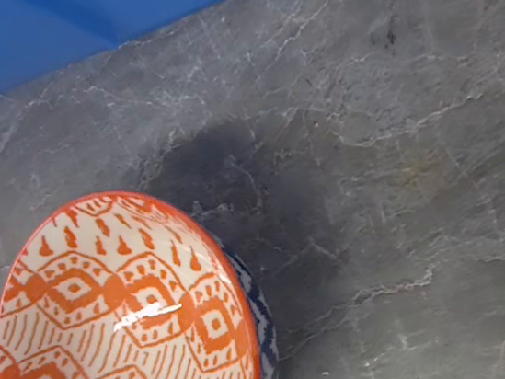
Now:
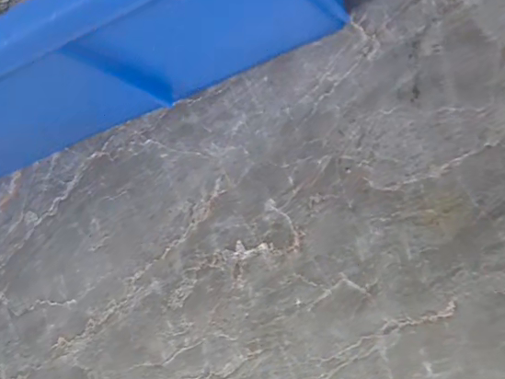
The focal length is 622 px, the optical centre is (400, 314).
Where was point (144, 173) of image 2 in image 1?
[89, 124]
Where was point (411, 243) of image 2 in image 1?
[386, 205]
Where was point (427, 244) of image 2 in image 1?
[403, 206]
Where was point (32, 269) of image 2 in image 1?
out of view
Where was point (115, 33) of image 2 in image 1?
out of view
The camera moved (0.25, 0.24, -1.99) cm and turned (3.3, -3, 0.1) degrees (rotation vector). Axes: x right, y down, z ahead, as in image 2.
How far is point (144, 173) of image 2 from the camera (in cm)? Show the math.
In image 1: (89, 124)
Lens distortion: small, but non-square pixels can throw off triangulation
Depth ≈ 32.4 cm
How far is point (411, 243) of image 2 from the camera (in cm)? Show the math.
In image 1: (386, 205)
Lens distortion: small, but non-square pixels can throw off triangulation
Depth ≈ 26.9 cm
